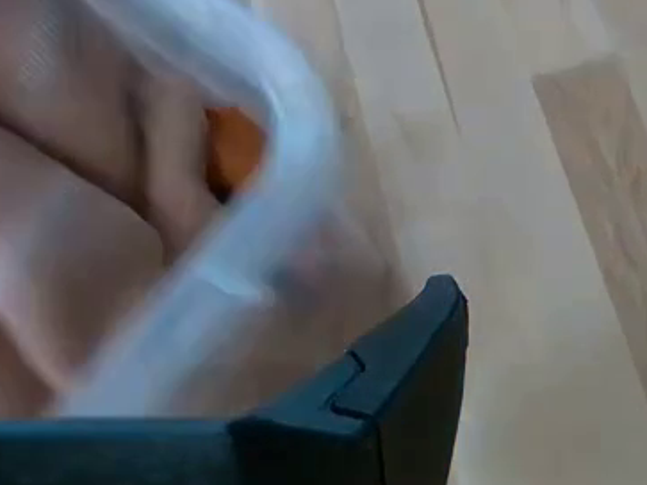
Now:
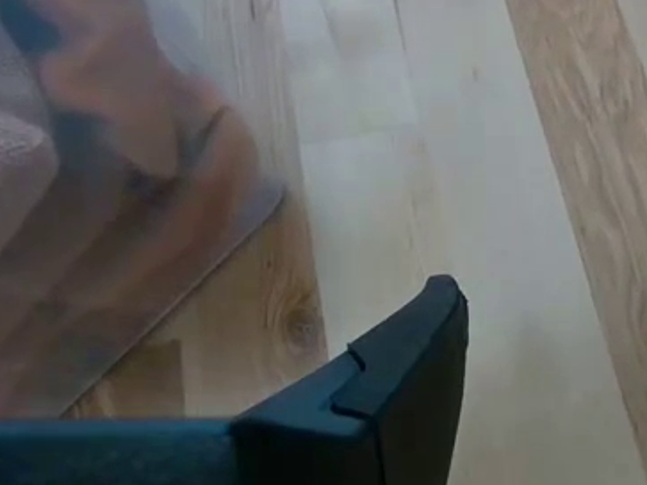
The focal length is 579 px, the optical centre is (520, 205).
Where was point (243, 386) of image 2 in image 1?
hidden
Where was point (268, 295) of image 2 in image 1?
hidden
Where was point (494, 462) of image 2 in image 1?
[557, 457]
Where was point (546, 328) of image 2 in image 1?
[587, 355]
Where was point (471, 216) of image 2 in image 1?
[524, 273]
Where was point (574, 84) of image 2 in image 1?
[595, 157]
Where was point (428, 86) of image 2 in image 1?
[481, 171]
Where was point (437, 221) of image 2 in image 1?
[499, 279]
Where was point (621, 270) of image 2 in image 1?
[642, 305]
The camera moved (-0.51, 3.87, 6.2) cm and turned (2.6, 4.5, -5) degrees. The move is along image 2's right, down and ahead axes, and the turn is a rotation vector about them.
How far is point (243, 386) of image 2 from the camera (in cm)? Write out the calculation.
Match in image 1: hidden, so can't triangulate
Depth by eye ≈ 17.8 cm
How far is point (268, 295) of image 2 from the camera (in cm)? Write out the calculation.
Match in image 1: hidden, so can't triangulate
Depth by eye ≈ 18.8 cm
